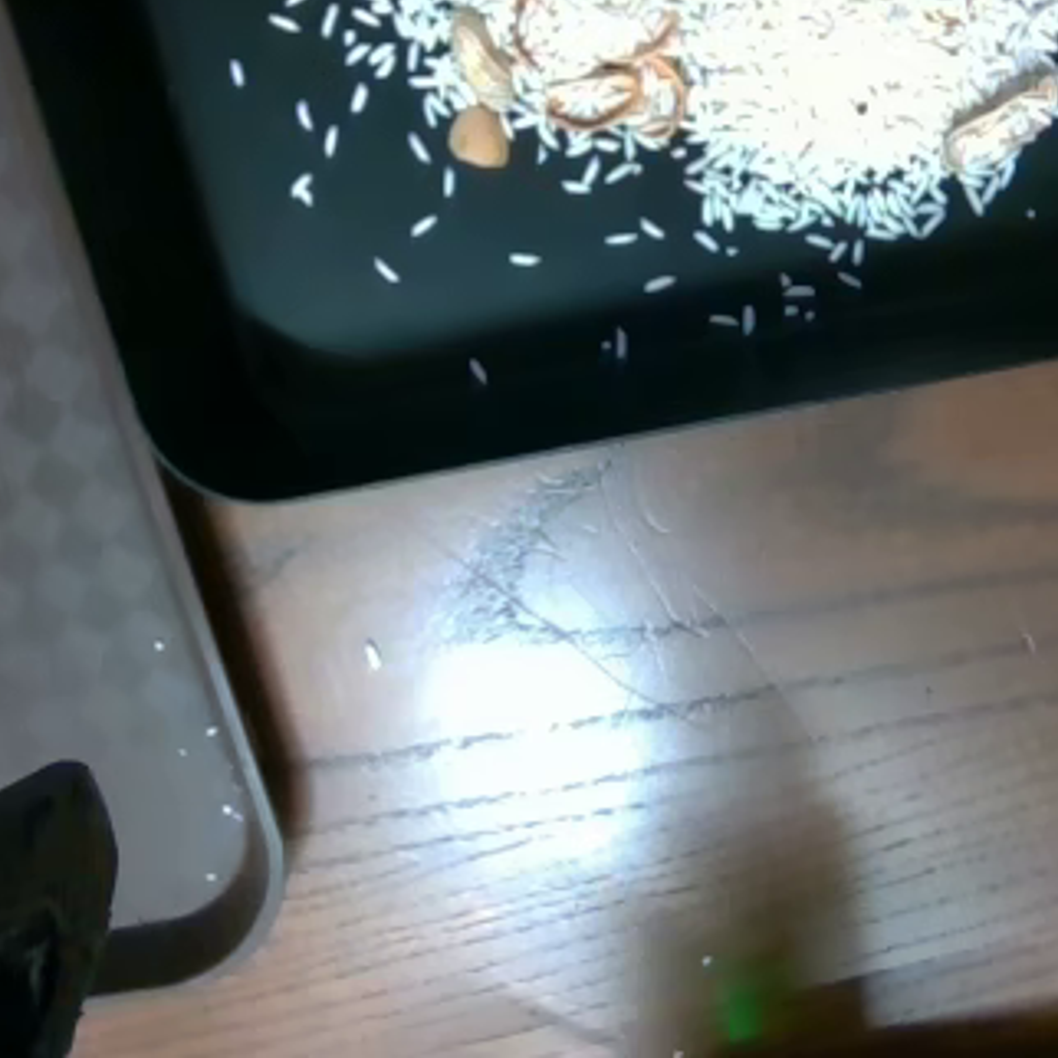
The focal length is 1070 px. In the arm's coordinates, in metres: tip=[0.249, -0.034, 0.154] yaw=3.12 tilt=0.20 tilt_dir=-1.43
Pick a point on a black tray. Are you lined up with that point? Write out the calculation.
Black tray: at (300, 379)
Spot straight below the gripper: (640, 442)
Error right in the image ≈ -0.082 m
Error up in the image ≈ 0.015 m
Image right, in the arm's axes = (cos(yaw), sin(yaw)) = (cos(3.12), sin(3.12)) = (-1.000, 0.022)
Image up, in the arm's axes = (-sin(yaw), cos(yaw)) = (-0.022, -1.000)
Move = error right × image right + error up × image up = -0.082 × (-1.000, 0.022) + 0.015 × (-0.022, -1.000) = (0.082, -0.017) m
Goal = tip + move = (0.249, -0.034) + (0.082, -0.017) = (0.331, -0.051) m
Distance to move = √(0.082² + (-0.017)²) = 0.084 m
Lined up (within 0.02 m)? 0.084 ≥ 0.02, so no
